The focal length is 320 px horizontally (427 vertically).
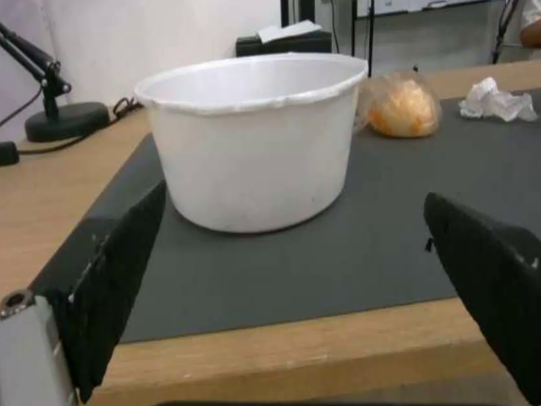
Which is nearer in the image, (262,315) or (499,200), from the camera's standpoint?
(262,315)

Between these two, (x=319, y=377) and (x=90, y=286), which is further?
(x=319, y=377)

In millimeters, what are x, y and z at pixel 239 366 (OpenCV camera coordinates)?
(-17, 68, 173)

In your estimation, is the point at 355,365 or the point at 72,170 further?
the point at 72,170

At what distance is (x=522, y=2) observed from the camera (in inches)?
69.97

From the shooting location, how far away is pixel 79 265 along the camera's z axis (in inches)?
3.03

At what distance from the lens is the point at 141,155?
446 millimetres

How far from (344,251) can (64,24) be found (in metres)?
0.791

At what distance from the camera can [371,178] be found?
1.104 feet

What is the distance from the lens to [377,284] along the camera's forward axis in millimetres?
212

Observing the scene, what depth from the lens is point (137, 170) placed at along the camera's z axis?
0.402m

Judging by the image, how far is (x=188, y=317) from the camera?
202 millimetres

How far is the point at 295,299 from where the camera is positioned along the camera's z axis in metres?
0.207

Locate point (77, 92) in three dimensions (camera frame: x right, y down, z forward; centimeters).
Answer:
(-47.6, -20.6, 76.3)

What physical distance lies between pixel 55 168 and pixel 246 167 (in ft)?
1.148

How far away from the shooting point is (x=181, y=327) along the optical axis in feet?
0.642

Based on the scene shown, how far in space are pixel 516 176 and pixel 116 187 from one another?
43.1 centimetres

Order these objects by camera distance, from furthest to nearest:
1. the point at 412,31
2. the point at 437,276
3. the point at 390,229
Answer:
the point at 412,31, the point at 390,229, the point at 437,276

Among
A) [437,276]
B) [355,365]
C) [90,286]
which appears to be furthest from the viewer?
[437,276]

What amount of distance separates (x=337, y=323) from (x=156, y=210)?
4.87 inches

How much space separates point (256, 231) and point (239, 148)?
6.6cm

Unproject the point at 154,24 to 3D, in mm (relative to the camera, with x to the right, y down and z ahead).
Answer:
(-271, -315, 725)

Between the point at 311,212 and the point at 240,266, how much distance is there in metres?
0.074
